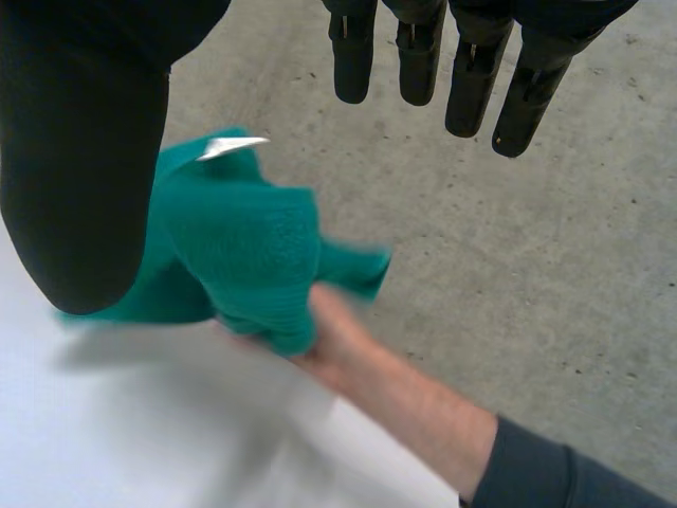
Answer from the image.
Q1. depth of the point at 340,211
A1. Roughly 65.5 centimetres.

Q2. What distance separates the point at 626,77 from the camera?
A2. Approximately 57.6 centimetres.

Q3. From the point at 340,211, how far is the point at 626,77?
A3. About 44.5 centimetres.

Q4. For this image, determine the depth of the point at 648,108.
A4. Roughly 57.6 centimetres from the viewpoint.

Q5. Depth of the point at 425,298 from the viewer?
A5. About 65.1 centimetres from the camera.

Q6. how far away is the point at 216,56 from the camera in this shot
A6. The camera is 65.6 centimetres from the point at 216,56.

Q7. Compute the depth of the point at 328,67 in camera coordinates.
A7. Depth: 63.3 centimetres.

